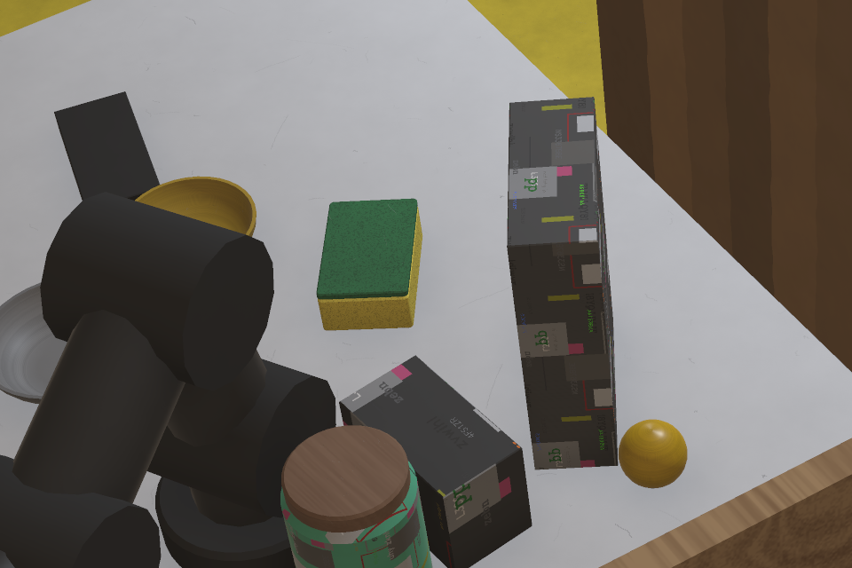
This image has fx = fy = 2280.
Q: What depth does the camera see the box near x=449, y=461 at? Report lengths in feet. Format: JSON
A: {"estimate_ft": 5.0}
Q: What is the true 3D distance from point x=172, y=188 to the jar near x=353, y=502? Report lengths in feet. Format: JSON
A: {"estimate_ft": 1.6}
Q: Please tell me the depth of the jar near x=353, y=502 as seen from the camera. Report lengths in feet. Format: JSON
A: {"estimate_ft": 4.7}
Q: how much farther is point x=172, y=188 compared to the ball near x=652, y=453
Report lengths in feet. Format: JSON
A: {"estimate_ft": 0.9}
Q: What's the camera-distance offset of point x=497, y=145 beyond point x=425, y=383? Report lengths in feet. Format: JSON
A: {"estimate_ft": 1.0}
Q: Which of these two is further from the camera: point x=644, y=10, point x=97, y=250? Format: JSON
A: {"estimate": "point x=644, y=10"}
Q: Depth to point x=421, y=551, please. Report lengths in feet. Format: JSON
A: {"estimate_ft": 4.9}
